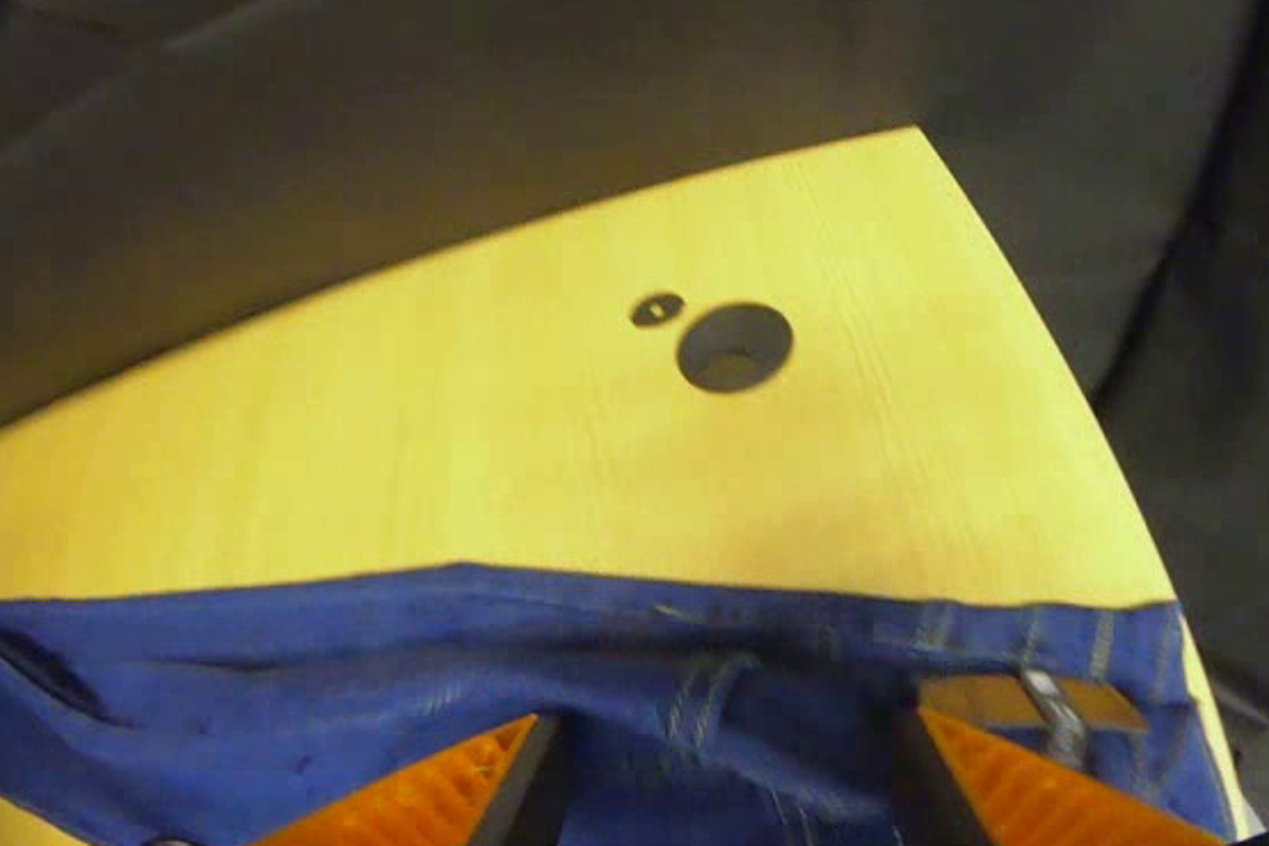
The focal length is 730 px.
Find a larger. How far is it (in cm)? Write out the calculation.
Pixel: (735, 346)
Edges: (677, 347), (792, 347)
Apparent size = 792 - 677 = 115 px
Real size ≈ 5.2 cm
Distance = focal length · real size / apparent size = 730 · 5.2 / 115 = 33.0 cm
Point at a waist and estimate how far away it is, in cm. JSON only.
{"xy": [847, 661], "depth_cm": 22.7}
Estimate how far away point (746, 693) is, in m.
0.214
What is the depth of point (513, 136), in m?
0.332
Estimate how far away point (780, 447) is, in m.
0.289
